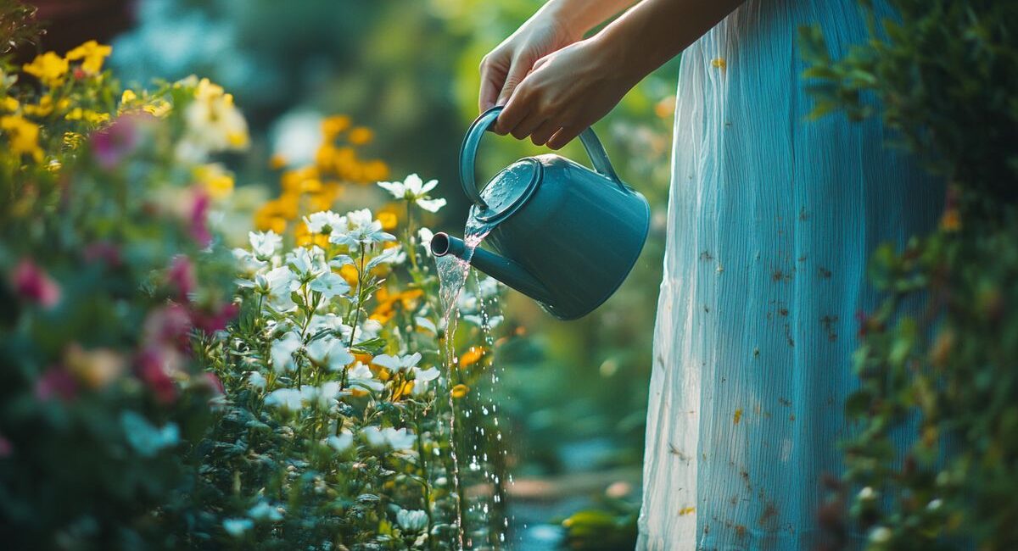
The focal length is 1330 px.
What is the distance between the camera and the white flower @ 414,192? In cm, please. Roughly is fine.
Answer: 151 centimetres
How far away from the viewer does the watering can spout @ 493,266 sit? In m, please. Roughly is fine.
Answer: 1.34 metres
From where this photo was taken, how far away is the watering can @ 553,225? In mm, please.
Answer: 1342 millimetres
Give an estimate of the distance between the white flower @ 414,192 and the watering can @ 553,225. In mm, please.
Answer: 227 millimetres
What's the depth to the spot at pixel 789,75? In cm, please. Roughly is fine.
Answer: 130 centimetres
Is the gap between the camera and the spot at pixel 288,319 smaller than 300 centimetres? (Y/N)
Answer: Y
